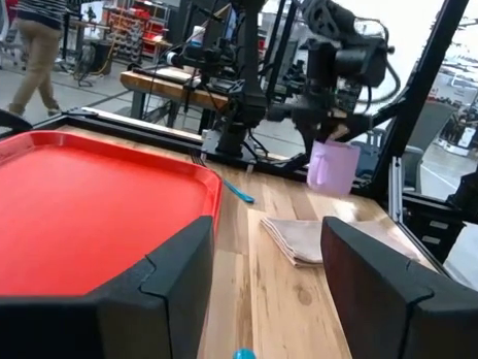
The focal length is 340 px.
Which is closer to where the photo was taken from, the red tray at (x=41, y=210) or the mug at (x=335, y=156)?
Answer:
the red tray
